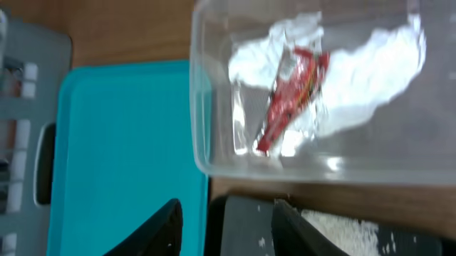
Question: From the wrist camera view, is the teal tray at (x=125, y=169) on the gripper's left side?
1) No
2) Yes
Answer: 2) Yes

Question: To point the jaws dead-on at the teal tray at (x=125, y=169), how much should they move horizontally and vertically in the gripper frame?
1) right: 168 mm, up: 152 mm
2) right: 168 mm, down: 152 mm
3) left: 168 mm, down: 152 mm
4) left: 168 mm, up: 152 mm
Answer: 3) left: 168 mm, down: 152 mm

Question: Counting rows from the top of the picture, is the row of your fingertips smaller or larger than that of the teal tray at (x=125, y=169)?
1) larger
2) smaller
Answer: 1) larger

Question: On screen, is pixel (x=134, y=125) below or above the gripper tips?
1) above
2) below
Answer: 1) above

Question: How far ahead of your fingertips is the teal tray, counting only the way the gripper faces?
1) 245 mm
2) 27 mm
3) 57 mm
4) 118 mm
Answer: 1) 245 mm

